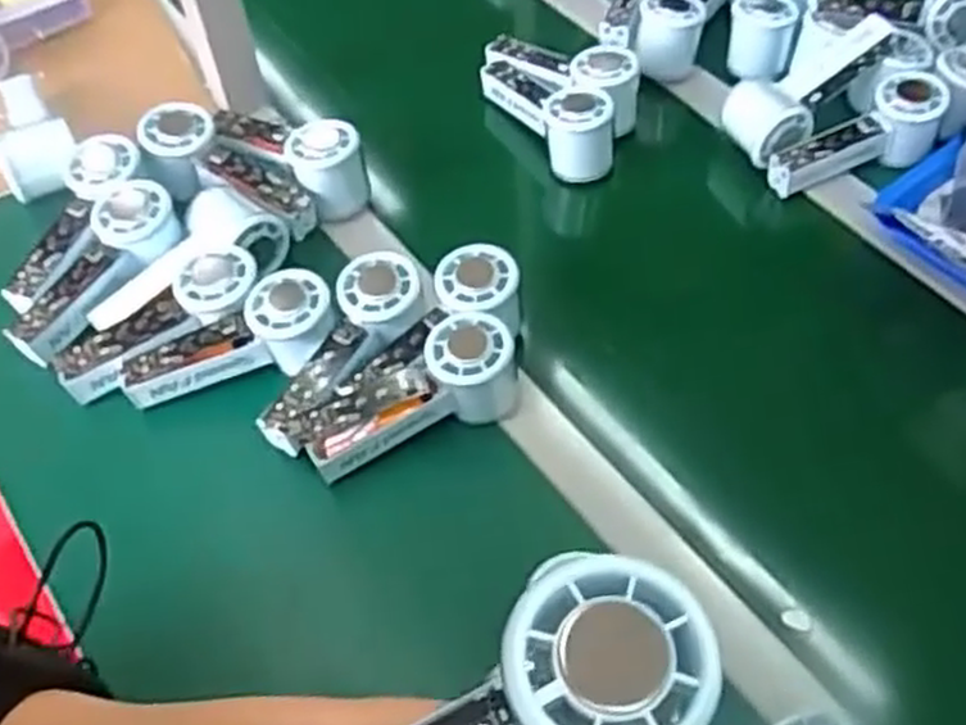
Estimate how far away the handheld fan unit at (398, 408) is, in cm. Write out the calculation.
Opposite edges: (304, 447), (516, 366)
Actual span: about 15.3 cm
Apparent span = sqrt((516 - 304)^2 + (447 - 366)^2) = 227 px
Focal length: about 960 px
Distance = focal length * actual span / apparent span = 960 * 15.3 / 227 = 64.7 cm
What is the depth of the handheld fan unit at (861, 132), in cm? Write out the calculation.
Opposite edges: (779, 198), (946, 85)
Actual span: about 16.9 cm
Apparent span = sqrt((946 - 779)^2 + (198 - 85)^2) = 202 px
Distance = focal length * actual span / apparent span = 960 * 16.9 / 202 = 80.3 cm
